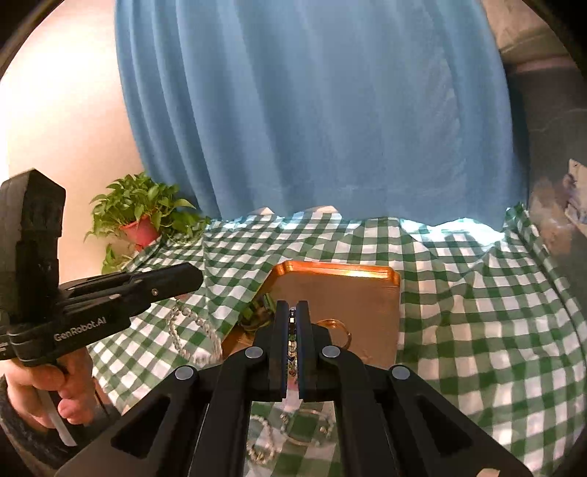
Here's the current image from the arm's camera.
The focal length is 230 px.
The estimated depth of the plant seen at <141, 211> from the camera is 22 inches.
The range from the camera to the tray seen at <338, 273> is 17 inches.
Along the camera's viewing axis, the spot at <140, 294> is 4 inches out.
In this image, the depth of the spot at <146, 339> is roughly 14 inches.
